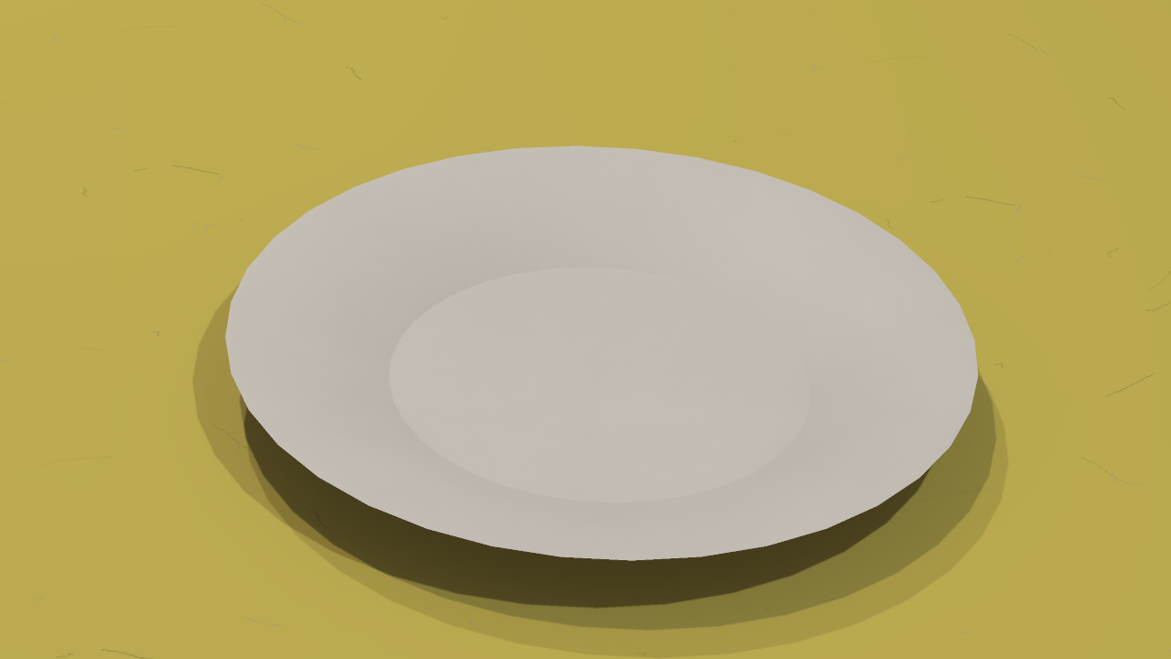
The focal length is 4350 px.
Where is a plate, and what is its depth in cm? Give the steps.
Location: (601, 352)
Edge pixels: (226, 333), (977, 372)
Span in the image = √((977 - 226)² + (372 - 333)²) = 752 px
Real span ≈ 17.2 cm
Distance = focal length × real span / span in the image = 4350 × 17.2 / 752 = 99.5 cm
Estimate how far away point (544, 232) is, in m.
1.05
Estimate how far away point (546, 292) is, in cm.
103.7
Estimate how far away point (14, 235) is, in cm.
105.5
